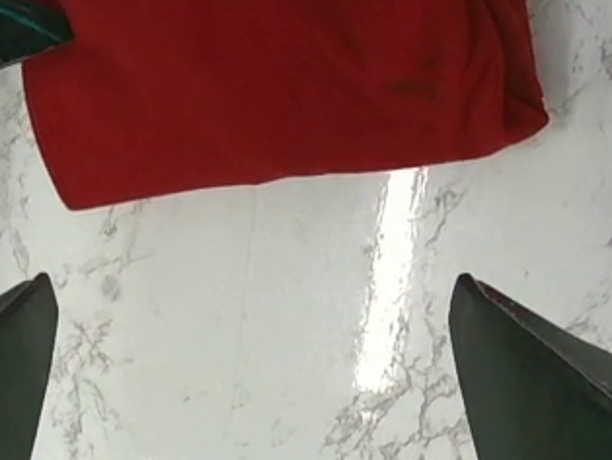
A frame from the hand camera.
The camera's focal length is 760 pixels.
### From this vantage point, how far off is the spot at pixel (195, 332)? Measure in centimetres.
roughly 36.4 cm

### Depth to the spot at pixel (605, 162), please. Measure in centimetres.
roughly 26.8 cm

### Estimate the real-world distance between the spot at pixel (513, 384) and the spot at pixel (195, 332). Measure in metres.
roughly 0.263 m

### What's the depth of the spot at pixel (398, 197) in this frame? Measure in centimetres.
roughly 30.5 cm

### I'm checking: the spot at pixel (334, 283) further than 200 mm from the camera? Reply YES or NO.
YES

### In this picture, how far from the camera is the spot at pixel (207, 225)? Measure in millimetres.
roughly 350 mm

